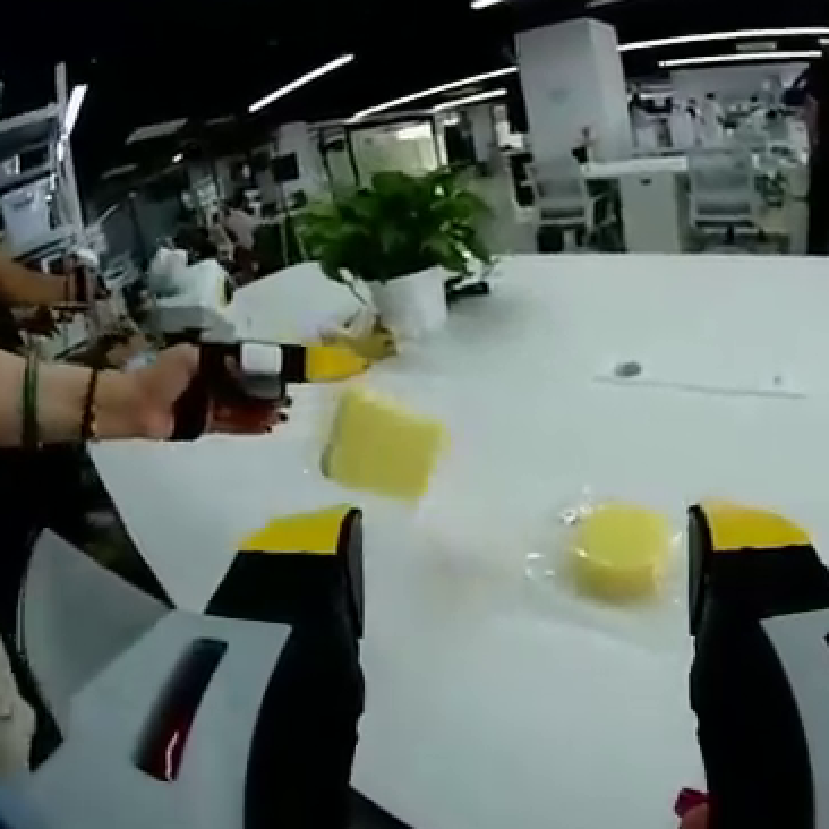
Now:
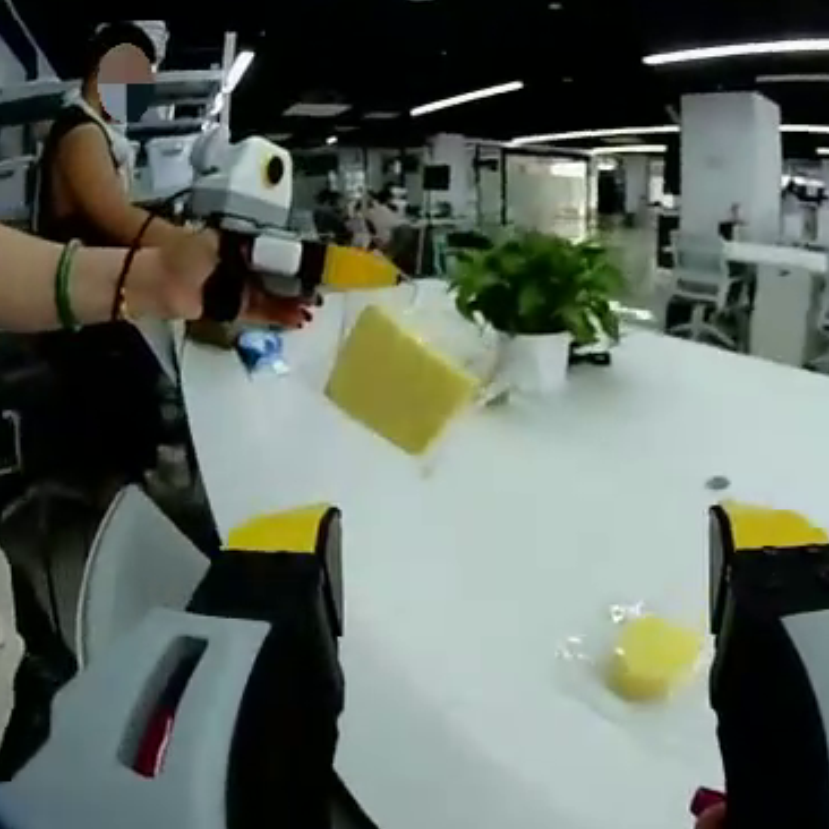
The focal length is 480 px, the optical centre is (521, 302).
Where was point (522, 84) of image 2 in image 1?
[353, 56]
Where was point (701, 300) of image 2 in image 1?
[569, 224]
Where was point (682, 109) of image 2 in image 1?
[518, 48]
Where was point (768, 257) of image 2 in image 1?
[628, 169]
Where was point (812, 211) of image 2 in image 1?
[663, 122]
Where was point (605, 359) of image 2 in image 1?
[484, 287]
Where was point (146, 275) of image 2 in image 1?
moved
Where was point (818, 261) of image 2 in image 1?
[679, 163]
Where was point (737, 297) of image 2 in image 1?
[604, 215]
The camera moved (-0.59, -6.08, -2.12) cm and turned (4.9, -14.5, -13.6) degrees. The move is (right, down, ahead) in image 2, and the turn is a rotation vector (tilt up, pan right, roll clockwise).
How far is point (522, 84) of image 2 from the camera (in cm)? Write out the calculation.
Same point in image 1: (353, 56)
Lens distortion: too large to triangulate
Depth ≈ 522.1 cm
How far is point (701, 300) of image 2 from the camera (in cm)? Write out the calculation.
Same point in image 1: (569, 224)
Lens distortion: too large to triangulate
Depth ≈ 353.1 cm
